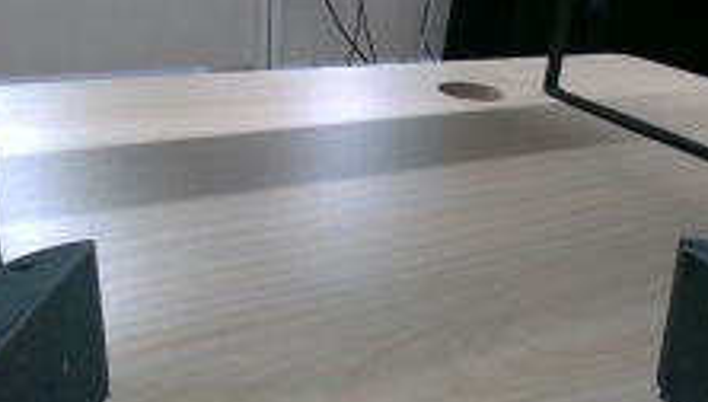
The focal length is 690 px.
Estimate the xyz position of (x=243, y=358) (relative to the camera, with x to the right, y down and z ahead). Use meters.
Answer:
(-0.039, 0.056, 0.244)

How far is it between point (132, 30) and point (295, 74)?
94.9cm

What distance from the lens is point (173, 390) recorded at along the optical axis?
223mm

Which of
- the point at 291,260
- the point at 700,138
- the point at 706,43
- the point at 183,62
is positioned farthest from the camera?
the point at 183,62

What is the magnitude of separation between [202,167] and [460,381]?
21.6 centimetres

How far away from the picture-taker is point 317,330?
0.865 feet

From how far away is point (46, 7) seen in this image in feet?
4.39

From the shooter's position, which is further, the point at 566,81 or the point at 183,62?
the point at 183,62

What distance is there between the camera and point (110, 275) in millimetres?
286

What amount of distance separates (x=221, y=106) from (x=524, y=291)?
286mm

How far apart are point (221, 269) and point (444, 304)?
9.6 centimetres

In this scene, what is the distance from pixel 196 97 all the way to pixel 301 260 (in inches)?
10.00

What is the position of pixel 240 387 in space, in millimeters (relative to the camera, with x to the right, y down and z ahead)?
(-38, 63, 229)

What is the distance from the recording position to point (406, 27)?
1733 mm

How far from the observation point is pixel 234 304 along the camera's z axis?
0.27 meters

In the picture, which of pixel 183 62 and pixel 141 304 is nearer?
pixel 141 304

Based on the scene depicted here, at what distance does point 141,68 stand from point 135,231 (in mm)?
1241

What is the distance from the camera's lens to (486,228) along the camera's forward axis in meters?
0.36

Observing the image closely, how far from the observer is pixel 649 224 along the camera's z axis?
0.39 meters

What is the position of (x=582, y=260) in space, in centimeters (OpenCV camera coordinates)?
(11.1, 2.9, 34.1)

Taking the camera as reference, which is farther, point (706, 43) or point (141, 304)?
point (706, 43)

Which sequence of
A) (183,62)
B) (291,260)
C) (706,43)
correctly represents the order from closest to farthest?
1. (291,260)
2. (706,43)
3. (183,62)

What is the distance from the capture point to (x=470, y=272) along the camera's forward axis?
319mm
